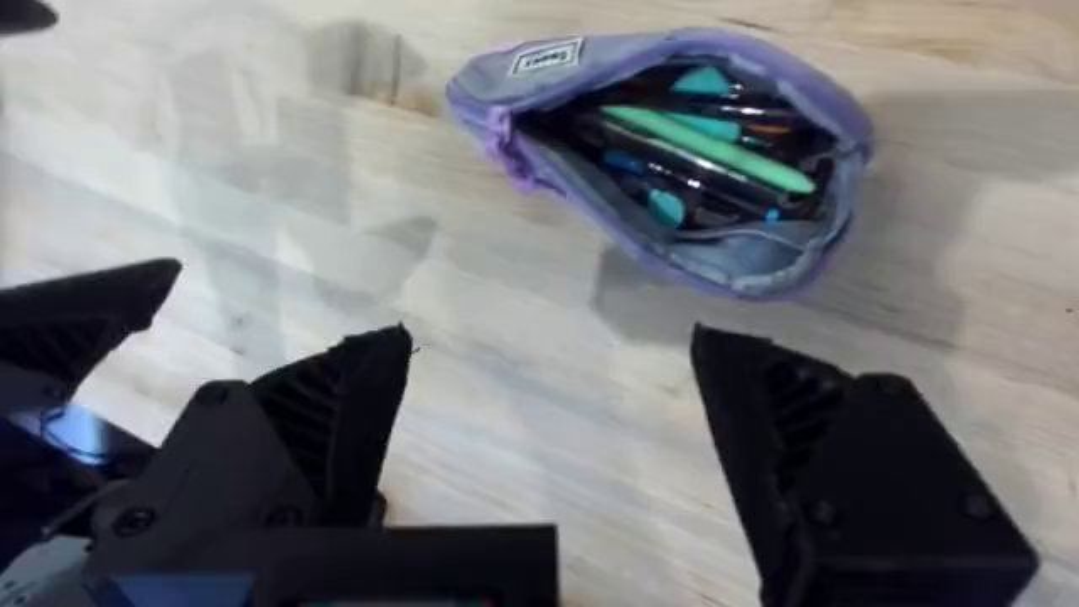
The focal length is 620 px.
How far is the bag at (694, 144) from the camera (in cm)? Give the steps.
True span ≈ 19.1 cm
Opposite edges: (525, 42), (844, 234)
Span in the image = √((844 - 525)² + (234 - 42)²) = 372 px
Depth = focal length × true span / span in the image = 620 × 19.1 / 372 = 31.8 cm
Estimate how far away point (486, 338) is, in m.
0.422
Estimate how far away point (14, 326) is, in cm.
24.2
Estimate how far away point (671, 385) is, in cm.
37.8
